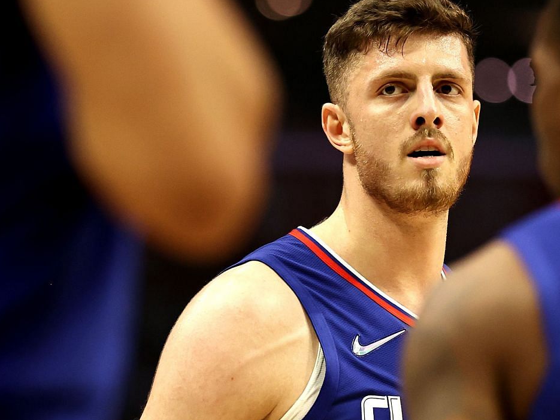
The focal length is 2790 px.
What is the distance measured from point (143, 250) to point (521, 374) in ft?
76.9

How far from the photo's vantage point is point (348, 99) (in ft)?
25.9

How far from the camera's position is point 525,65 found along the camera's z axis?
3248cm

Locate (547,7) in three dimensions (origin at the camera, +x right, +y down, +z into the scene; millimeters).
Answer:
(442, -335, 4622)

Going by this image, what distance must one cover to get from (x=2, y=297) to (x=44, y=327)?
0.09 metres

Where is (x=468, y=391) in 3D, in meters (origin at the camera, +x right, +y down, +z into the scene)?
(0.28, 0.27, 4.12)

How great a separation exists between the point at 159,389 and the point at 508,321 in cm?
253

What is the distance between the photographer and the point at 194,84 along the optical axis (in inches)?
120

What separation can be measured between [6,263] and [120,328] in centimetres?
31

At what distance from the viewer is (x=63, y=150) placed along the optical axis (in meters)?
3.22

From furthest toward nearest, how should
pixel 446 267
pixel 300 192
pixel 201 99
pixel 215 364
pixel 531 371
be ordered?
pixel 300 192 > pixel 446 267 > pixel 215 364 > pixel 531 371 > pixel 201 99

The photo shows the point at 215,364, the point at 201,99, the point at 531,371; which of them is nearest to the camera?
the point at 201,99

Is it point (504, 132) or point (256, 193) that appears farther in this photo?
point (504, 132)

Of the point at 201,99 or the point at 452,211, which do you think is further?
the point at 452,211

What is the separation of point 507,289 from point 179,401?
7.93ft

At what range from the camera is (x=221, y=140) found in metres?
3.11

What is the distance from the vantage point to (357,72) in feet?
25.8

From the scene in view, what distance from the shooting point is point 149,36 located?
2.98m

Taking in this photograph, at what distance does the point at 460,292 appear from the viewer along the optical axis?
418 centimetres

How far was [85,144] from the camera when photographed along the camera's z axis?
3.13 meters

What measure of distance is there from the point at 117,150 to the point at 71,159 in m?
0.16

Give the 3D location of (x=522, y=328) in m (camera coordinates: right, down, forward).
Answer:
(0.36, 0.18, 4.11)
